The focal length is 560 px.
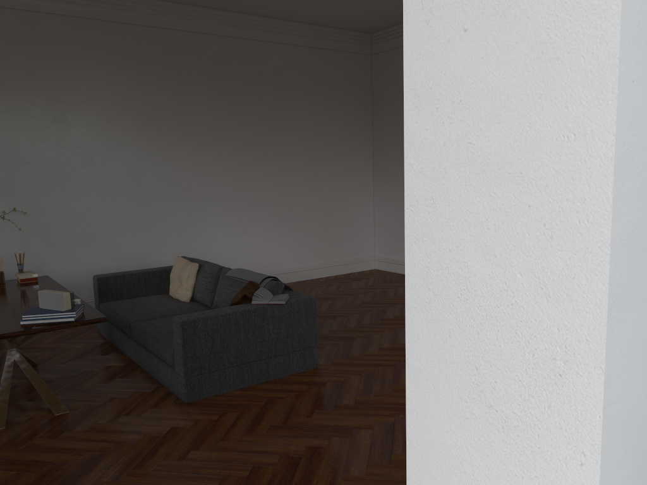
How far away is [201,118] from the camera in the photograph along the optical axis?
25.6 ft

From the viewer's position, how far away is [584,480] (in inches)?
24.4

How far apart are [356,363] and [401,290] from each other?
315 cm

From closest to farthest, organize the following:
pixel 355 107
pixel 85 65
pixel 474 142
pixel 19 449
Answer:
pixel 474 142 < pixel 19 449 < pixel 85 65 < pixel 355 107

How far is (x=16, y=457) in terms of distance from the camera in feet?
11.5

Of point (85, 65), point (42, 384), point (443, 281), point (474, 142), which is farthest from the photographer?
point (85, 65)

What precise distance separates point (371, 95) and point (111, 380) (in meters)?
6.60

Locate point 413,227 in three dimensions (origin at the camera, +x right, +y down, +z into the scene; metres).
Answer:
(0.13, -0.04, 0.79)

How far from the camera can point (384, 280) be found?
29.0 ft

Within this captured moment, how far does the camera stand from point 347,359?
5.17 metres

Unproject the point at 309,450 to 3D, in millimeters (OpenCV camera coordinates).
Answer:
(-88, 1218, 3481)

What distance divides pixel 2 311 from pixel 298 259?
5206 mm

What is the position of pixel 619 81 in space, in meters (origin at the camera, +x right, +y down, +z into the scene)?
(0.59, -0.34, 1.11)

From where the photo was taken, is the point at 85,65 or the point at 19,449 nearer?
the point at 19,449

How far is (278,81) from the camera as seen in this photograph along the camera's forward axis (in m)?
8.45

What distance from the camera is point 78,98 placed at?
6.86 m

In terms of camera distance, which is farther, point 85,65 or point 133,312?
point 85,65

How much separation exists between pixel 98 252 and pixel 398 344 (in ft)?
13.4

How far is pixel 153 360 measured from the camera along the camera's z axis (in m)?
4.79

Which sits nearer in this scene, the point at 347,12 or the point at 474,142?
the point at 474,142

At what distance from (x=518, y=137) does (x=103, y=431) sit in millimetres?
3860

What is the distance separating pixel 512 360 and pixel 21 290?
5.19 metres

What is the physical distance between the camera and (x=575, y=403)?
619 mm
